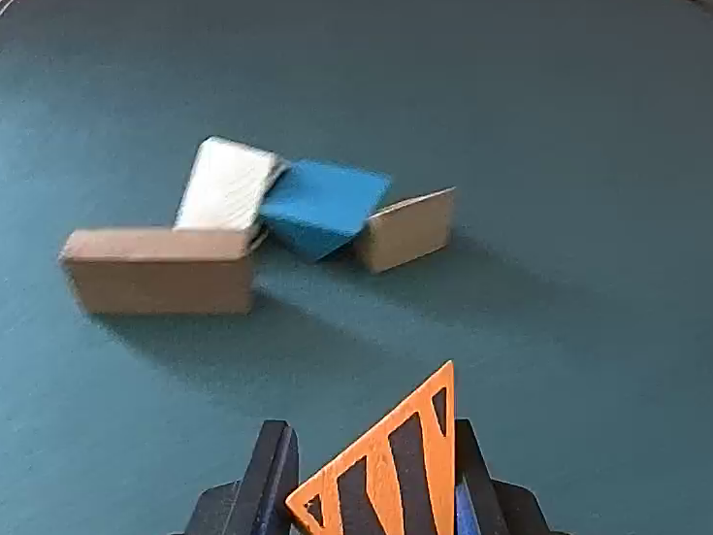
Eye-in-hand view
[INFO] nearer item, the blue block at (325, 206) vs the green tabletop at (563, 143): The blue block.
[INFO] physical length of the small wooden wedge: 4 cm.
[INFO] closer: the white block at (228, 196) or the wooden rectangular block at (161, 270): The wooden rectangular block.
